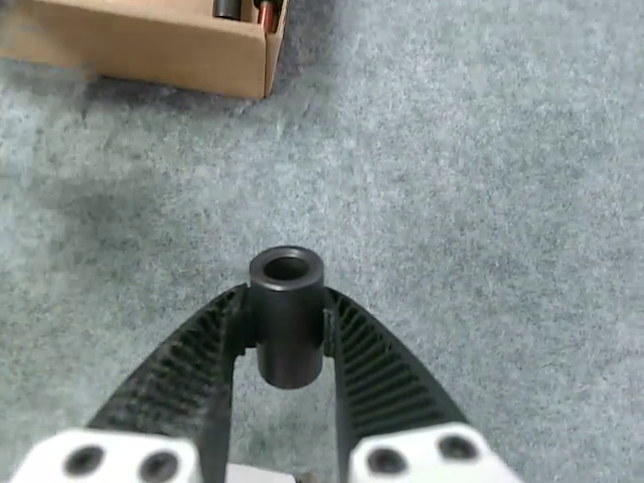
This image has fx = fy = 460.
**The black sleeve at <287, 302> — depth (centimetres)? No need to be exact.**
12 centimetres, roughly.

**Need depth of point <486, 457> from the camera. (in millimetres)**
Its depth is about 76 millimetres.

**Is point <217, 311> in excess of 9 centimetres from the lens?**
yep

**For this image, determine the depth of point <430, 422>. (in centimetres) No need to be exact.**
Around 9 centimetres.

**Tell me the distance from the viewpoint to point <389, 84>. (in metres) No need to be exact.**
Its depth is about 0.31 metres.

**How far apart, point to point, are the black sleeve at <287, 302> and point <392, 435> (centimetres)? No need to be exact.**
Straight line: 5 centimetres.

